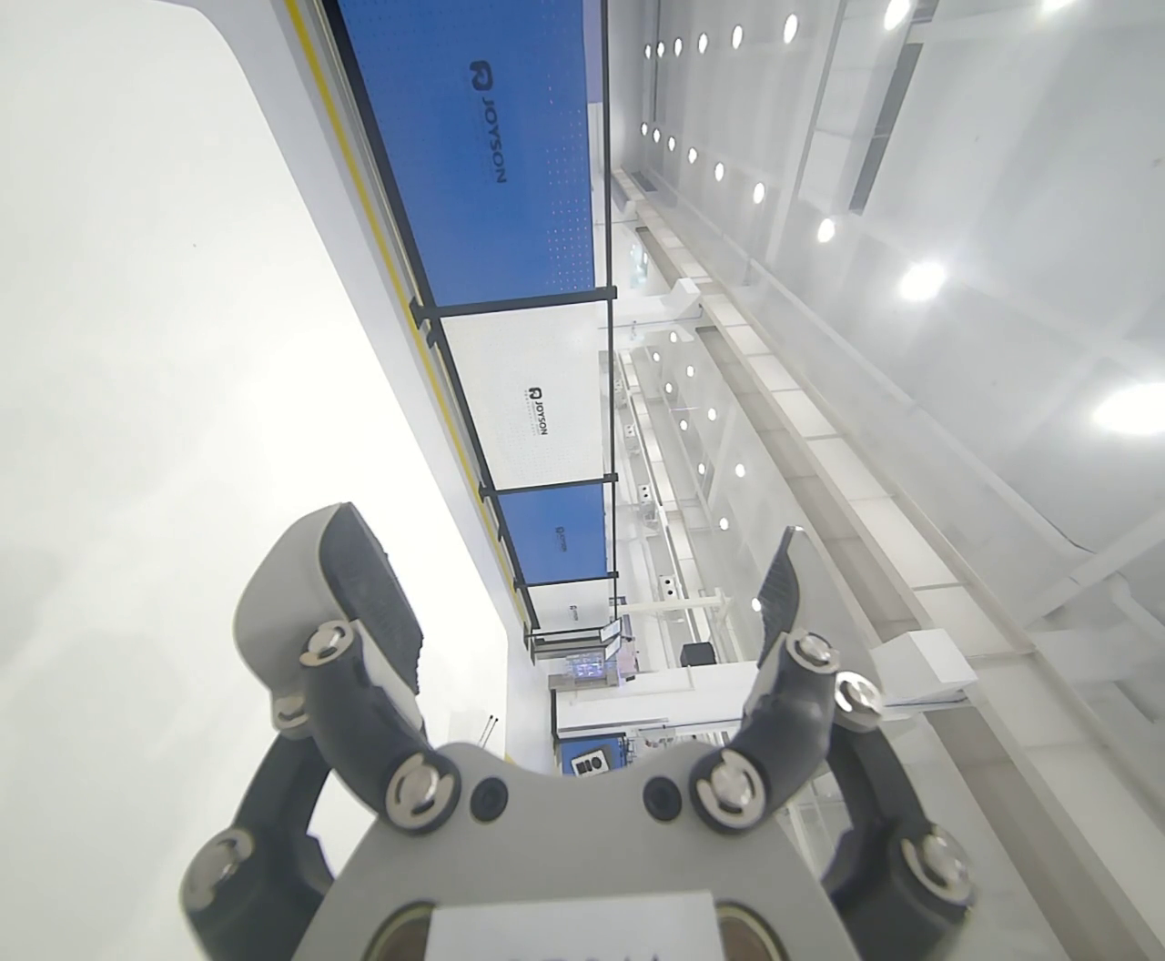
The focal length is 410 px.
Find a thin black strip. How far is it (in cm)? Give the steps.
Pixel: (596, 295)
Endpoints: (421, 315), (616, 292)
Size in pixels = √((616 - 421)² + (315 - 292)²) = 196 px
Physical size ≈ 105.1 cm
Depth = focal length × physical size / size in pixels = 410 × 105.1 / 196 = 219.9 cm
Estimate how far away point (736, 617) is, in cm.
477.1
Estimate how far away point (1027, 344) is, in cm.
226.3
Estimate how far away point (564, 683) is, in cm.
422.5
